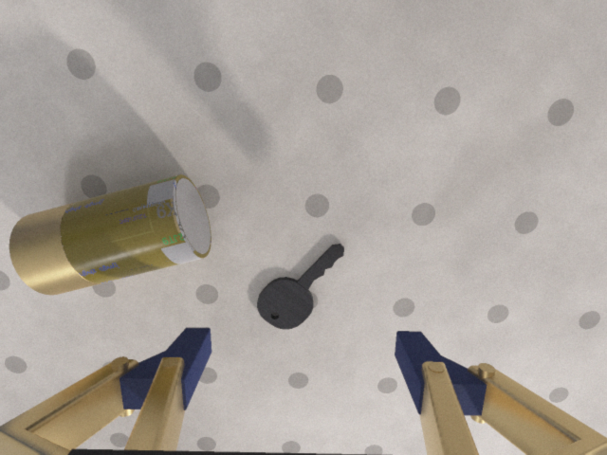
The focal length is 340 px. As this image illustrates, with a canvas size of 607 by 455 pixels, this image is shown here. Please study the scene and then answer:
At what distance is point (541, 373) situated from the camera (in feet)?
0.59

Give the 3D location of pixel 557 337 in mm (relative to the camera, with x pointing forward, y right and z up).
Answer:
(174, 128, -56)

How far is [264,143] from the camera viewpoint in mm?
140

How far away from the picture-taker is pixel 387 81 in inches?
5.27

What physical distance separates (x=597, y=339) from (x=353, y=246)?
138 millimetres

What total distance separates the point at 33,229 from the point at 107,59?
0.07 meters

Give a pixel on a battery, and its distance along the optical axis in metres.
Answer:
(111, 236), 0.117 metres

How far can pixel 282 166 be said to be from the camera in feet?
0.47

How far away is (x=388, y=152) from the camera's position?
0.468ft

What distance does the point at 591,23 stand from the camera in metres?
0.13

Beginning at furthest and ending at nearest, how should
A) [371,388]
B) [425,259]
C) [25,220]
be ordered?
1. [371,388]
2. [425,259]
3. [25,220]

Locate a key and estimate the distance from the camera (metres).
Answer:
(294, 293), 0.159 metres

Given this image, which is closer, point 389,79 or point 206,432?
point 389,79

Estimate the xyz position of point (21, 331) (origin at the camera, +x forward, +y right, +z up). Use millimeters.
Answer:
(165, -136, -50)

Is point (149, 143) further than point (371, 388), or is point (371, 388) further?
point (371, 388)

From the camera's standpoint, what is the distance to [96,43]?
127 millimetres

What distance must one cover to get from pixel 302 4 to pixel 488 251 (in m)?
0.13

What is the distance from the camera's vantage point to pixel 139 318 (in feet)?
0.54

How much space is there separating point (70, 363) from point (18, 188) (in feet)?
0.29
